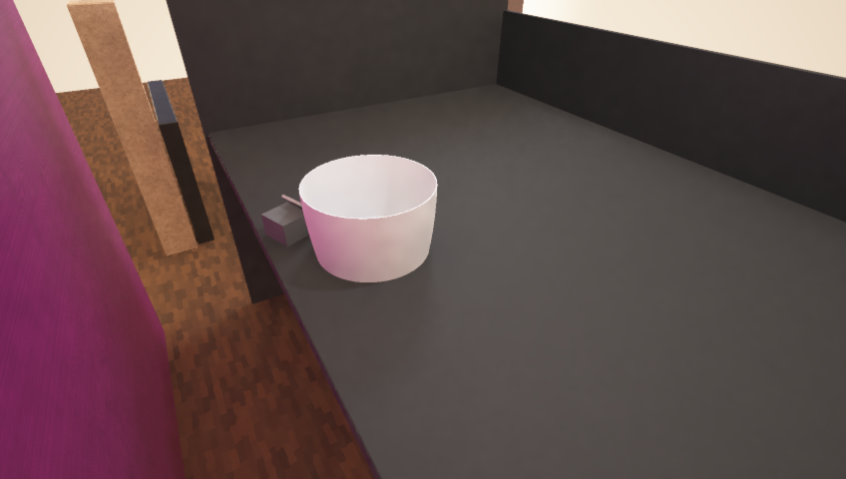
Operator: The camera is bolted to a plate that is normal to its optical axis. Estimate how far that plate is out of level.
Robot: 55 degrees
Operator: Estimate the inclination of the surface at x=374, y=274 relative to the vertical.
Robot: 8 degrees
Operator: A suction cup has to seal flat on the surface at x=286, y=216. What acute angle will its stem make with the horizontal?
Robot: 90 degrees
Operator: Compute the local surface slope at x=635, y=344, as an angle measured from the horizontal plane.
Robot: 0 degrees
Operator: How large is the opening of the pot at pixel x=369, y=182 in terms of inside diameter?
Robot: 24 cm
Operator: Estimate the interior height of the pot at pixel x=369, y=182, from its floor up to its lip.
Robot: 14 cm
